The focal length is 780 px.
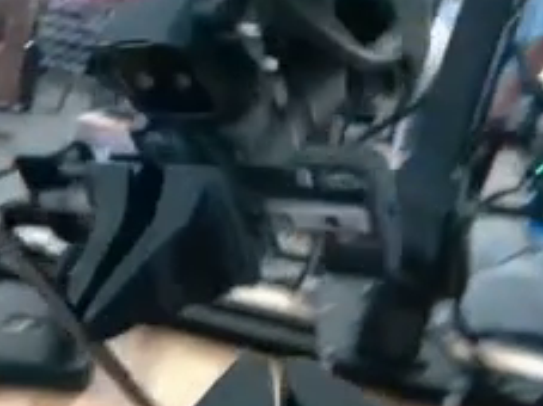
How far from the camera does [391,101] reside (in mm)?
347

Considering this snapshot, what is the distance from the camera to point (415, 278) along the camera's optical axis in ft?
2.072

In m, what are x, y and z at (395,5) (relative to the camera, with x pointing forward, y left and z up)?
(0.342, -0.052, 0.084)

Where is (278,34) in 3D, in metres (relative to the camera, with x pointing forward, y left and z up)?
(0.290, -0.002, 0.061)

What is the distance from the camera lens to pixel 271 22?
0.931 ft

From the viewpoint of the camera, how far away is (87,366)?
0.522 meters

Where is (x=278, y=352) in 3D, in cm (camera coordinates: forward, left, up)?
(64.8, -0.5, -12.6)

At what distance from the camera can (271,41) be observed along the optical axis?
0.951 ft

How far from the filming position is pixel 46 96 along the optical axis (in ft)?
17.738

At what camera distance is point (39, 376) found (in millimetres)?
500

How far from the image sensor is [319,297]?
2.468 feet

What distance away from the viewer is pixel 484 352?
0.700 m
